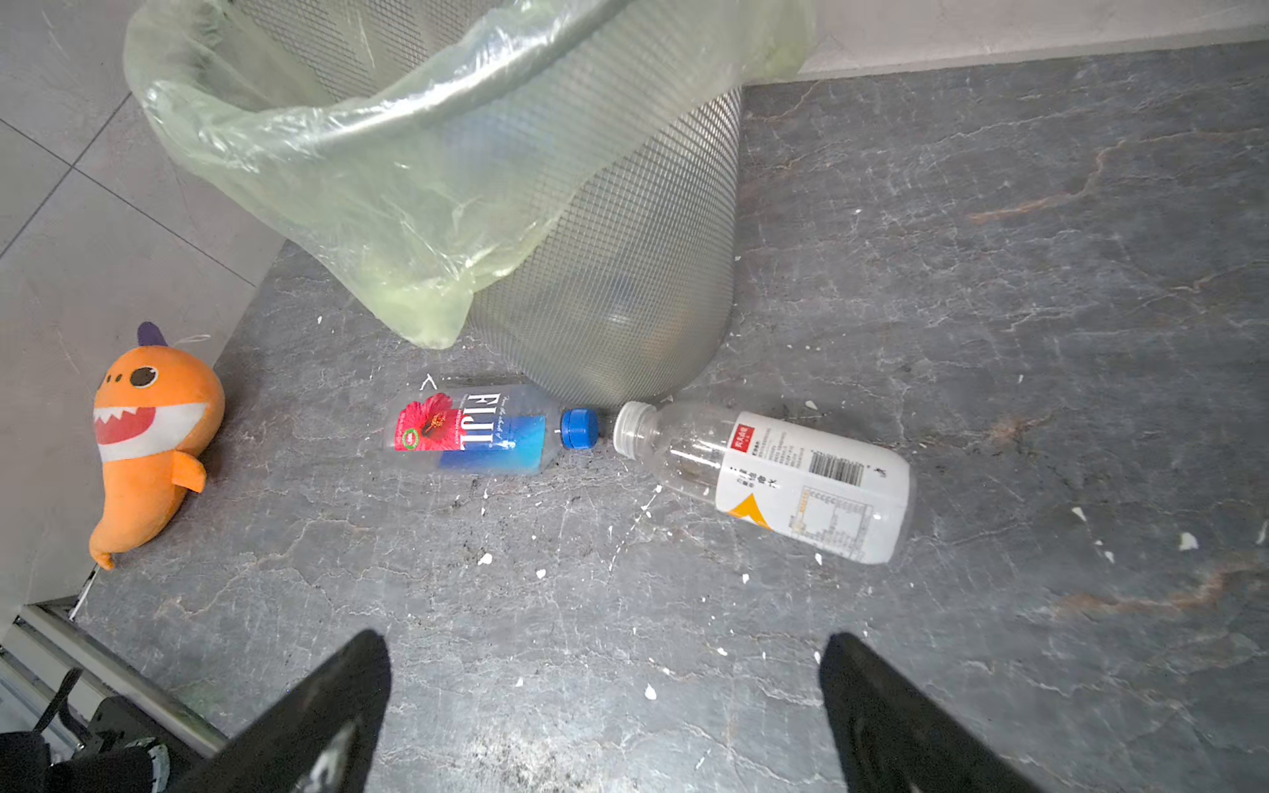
the blue cap at (579, 425) to the red flower label at (425, 422) straight line ... 13 centimetres
the white-labelled bottle at (817, 486) span ... 19 centimetres
the orange plush shark toy depth from viewpoint ... 45 centimetres
the white-labelled bottle at (817, 486) physical width ... 6 centimetres
deeper of the white-labelled bottle at (817, 486) and the blue cap ... the blue cap
